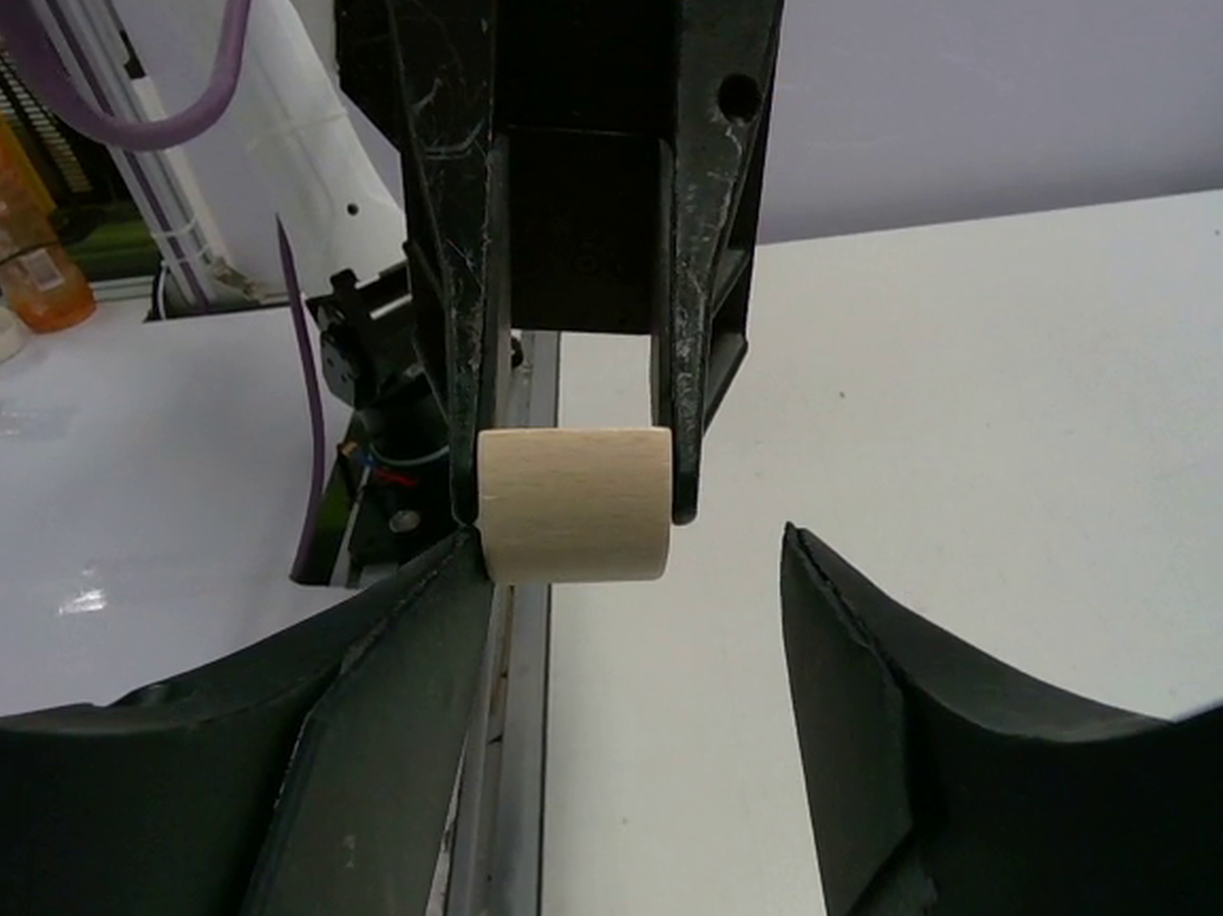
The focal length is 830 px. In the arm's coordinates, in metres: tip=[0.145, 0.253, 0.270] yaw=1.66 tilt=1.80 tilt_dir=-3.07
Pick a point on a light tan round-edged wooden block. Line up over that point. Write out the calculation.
Light tan round-edged wooden block: pixel (573, 497)
Spot straight below the gripper: (635, 548)
Error right in the image: about -0.008 m
Error up in the image: about -0.010 m, after correcting for the viewing angle (in raw pixels, the point is above the landing spot)
Image right, in the arm's axes = (cos(yaw), sin(yaw)) = (cos(1.66), sin(1.66)) = (-0.089, 0.996)
Image up, in the arm's axes = (-sin(yaw), cos(yaw)) = (-0.996, -0.089)
Move = error right * image right + error up * image up = -0.008 * (-0.089, 0.996) + (-0.010) * (-0.996, -0.089) = (0.011, -0.007) m
New position = tip + move = (0.145, 0.253) + (0.011, -0.007) = (0.156, 0.246) m
Length of the move = sqrt(0.011^2 + (-0.007)^2) = 0.013 m
Lined up before the move (within 0.02 m)? 0.013 < 0.02, so yes
